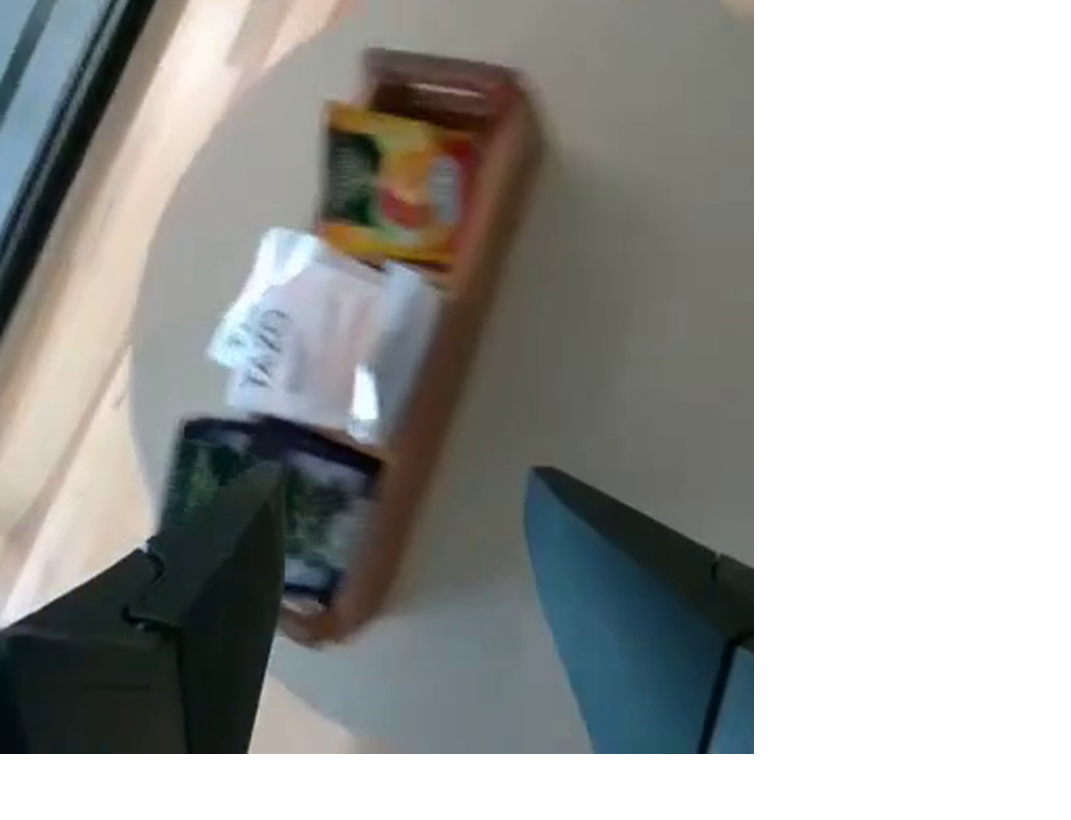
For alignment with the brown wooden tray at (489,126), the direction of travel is right.
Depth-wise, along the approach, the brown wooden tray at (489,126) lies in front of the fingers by 8.0 inches.
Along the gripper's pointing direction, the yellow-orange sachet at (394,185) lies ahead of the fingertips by 7.8 inches.
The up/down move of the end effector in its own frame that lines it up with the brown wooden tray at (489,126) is 2.3 inches up.
